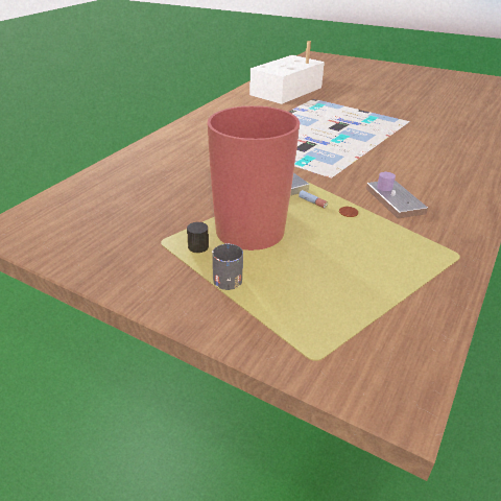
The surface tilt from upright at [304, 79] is 0 deg.
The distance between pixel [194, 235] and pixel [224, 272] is 78 mm.
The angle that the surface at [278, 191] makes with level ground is 87 deg.
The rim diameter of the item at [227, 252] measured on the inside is 31 mm.
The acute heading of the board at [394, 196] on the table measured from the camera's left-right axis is 72 deg.
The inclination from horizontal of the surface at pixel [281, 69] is 0 deg.
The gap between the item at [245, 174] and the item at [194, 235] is 16 mm.
